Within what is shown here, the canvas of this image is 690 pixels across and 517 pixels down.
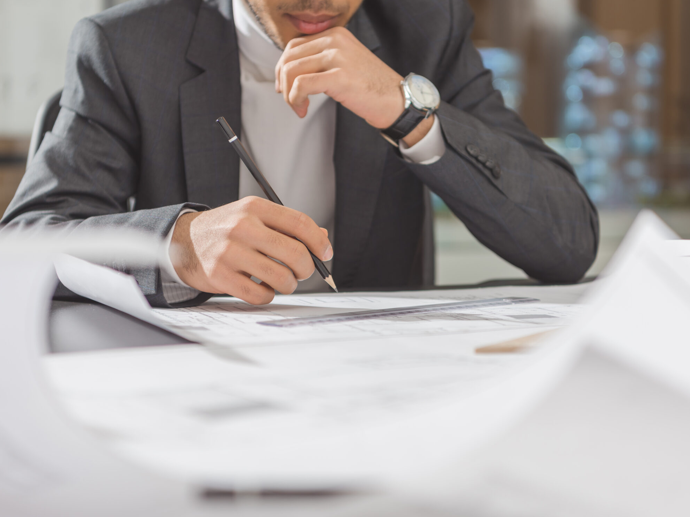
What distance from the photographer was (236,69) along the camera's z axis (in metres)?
0.97

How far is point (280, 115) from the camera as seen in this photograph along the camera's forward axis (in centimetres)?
106

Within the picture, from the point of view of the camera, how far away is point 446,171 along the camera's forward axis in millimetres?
778

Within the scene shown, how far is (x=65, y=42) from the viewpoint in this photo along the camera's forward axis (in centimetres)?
244

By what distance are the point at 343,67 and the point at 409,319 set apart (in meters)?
0.38

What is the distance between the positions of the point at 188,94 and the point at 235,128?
0.26ft

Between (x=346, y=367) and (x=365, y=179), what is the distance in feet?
2.29

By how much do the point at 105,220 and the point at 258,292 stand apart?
8.3 inches

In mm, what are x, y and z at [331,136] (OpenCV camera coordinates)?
(-21, -195, 1076)

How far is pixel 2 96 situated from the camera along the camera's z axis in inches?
94.0

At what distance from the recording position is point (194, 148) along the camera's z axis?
3.04 ft

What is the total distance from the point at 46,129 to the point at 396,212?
53 centimetres

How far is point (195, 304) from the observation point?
2.02 ft

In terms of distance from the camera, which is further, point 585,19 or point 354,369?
point 585,19

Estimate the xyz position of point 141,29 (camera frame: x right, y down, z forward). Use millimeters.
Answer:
(-285, -322, 952)

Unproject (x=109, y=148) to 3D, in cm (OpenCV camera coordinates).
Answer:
(-31, -15, 89)

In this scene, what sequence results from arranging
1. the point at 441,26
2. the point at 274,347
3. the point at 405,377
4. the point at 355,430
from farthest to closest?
the point at 441,26 → the point at 274,347 → the point at 405,377 → the point at 355,430

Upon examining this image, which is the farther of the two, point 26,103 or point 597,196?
point 597,196

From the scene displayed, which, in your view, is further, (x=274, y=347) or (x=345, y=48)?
(x=345, y=48)

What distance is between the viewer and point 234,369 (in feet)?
1.06

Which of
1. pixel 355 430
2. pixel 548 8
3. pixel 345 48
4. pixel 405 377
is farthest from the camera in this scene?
pixel 548 8

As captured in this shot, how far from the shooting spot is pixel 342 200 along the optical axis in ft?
3.25

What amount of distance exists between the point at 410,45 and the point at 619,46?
8.46 ft
